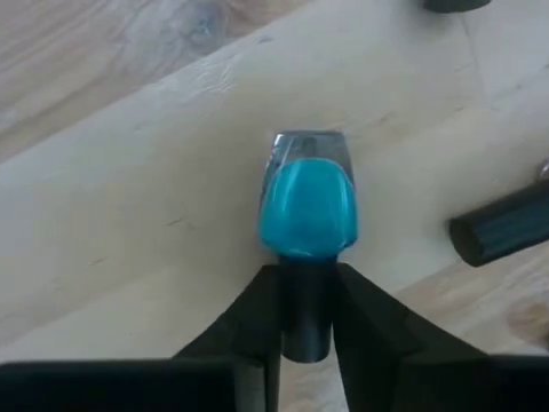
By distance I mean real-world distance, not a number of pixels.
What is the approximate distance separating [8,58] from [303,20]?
0.235 feet

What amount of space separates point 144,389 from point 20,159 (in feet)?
0.28

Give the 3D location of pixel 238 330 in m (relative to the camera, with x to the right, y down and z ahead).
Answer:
(-0.006, 0.022, 0.066)

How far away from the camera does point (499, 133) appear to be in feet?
0.34

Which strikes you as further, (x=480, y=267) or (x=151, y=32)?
(x=480, y=267)

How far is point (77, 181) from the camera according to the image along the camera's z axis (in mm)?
97

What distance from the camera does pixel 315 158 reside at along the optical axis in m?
0.09

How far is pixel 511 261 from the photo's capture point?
0.12 m

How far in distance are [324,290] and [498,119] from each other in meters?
0.07

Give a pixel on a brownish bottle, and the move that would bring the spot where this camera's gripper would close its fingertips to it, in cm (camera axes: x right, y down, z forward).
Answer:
(546, 206), offset (6.3, -2.0, -1.1)

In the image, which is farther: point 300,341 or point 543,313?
point 543,313

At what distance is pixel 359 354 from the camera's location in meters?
0.07

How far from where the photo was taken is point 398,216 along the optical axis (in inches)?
4.26

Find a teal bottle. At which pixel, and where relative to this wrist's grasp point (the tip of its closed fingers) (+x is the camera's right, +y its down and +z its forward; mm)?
[305, 212], offset (-2, -19, -23)

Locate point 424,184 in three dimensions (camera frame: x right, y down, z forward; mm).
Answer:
(43, -6, 106)

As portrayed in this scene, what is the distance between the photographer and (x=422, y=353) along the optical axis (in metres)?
0.06

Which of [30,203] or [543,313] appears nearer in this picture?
[30,203]

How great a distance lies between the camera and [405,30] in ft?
0.31

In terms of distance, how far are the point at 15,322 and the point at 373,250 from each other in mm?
107
